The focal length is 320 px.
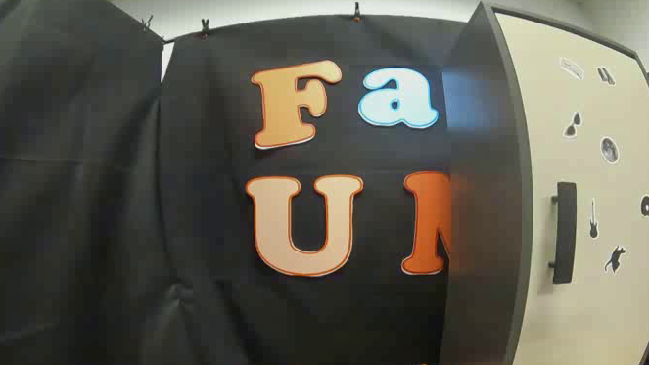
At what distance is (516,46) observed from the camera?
14.97 inches

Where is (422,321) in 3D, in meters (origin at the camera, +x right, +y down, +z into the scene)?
(0.280, 0.442, 0.790)

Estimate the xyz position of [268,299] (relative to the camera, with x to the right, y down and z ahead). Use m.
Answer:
(-0.173, 0.394, 0.879)

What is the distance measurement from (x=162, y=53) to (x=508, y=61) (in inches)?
41.17

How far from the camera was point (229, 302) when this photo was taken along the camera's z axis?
892 mm

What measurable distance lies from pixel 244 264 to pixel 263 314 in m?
0.186

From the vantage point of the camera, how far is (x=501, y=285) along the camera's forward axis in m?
0.397

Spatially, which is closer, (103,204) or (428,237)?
(103,204)

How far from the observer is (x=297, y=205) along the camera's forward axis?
2.938 feet

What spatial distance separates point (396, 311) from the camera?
0.807m

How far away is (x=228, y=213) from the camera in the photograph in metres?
0.925

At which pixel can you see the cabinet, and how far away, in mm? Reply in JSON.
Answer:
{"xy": [569, 219], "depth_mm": 296}

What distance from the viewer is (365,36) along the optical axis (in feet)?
3.257

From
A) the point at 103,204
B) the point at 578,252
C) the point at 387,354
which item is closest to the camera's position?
the point at 578,252

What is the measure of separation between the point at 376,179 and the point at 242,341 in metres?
0.717

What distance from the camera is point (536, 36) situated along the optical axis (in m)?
0.375

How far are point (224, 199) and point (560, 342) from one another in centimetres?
92.4

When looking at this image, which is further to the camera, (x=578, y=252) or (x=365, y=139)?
(x=365, y=139)
